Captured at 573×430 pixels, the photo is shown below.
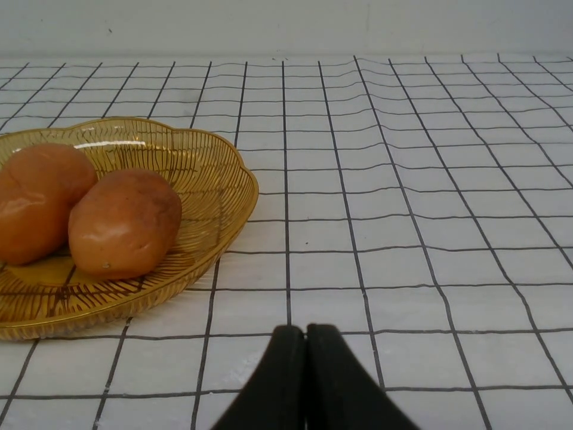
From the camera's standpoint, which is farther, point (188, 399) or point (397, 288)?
point (397, 288)

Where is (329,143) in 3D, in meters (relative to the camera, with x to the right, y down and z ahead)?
(0.041, -0.070, 0.524)

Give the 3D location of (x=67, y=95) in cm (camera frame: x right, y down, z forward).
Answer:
(-25.4, -13.8, 63.2)

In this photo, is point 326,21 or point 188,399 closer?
point 188,399

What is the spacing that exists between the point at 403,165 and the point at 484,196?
0.078 meters

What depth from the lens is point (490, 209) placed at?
0.424 metres

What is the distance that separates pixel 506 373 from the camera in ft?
0.948

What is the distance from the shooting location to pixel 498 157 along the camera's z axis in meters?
0.497

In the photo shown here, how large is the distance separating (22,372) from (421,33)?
0.631m

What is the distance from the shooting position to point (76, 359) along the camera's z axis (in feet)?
0.992

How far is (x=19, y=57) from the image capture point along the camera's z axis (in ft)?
2.453

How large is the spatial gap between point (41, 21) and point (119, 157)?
383 millimetres

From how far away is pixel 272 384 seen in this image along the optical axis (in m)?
0.089

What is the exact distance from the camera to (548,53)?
73.0 centimetres

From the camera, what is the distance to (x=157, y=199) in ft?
1.128

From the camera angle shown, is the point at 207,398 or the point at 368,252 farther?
the point at 368,252

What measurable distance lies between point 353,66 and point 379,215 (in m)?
0.342

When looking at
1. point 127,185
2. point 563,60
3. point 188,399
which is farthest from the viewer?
point 563,60

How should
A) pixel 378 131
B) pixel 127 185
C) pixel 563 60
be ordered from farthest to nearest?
1. pixel 563 60
2. pixel 378 131
3. pixel 127 185

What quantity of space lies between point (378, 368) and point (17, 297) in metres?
0.228

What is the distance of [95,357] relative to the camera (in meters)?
0.303

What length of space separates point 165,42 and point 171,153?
0.343 metres

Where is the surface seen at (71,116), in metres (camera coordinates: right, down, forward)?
(-0.230, -0.106, 0.585)
